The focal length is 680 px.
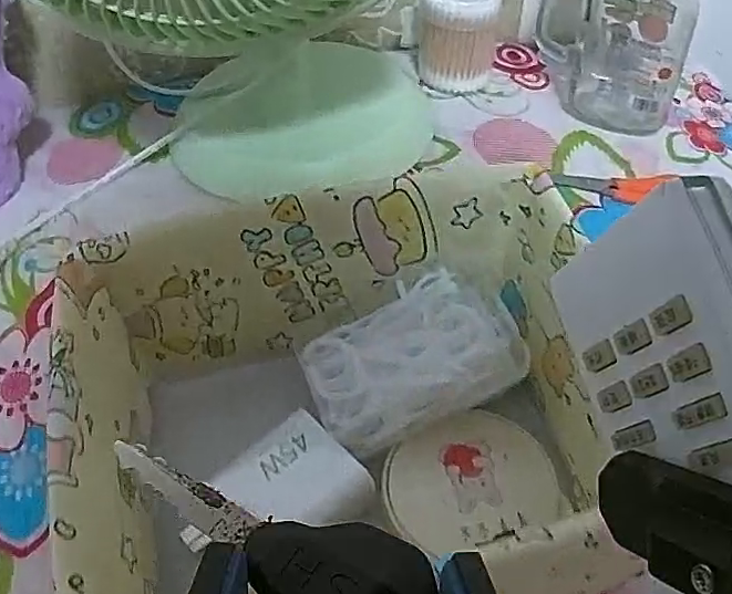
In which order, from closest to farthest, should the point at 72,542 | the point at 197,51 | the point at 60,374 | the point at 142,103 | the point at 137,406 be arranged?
the point at 72,542
the point at 60,374
the point at 137,406
the point at 197,51
the point at 142,103

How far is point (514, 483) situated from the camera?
266 mm

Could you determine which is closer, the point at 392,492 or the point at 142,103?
the point at 392,492

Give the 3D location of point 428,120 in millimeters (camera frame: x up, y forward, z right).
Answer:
(119, 446, 42)

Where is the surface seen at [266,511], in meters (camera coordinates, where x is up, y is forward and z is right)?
(-0.079, 0.241, -0.037)

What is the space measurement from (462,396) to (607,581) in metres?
0.09

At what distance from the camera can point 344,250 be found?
0.902 feet

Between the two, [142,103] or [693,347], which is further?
[142,103]

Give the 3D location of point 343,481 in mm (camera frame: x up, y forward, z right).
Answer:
(-69, 248, -8)

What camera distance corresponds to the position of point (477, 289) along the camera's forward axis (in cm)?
30.6

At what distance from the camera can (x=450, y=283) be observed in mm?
277

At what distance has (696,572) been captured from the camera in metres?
0.09

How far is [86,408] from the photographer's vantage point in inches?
8.39

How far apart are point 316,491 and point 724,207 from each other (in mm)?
185

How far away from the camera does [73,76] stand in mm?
473

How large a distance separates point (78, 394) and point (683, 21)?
40.5cm

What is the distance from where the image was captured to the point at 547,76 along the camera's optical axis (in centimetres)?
49.5

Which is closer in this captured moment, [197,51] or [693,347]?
[693,347]

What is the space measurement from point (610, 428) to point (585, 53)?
0.37 m

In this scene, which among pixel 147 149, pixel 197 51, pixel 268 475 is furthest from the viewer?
pixel 147 149

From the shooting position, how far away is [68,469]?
187 millimetres

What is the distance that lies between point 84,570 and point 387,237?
17.0 cm

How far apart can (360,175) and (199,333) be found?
0.16 metres
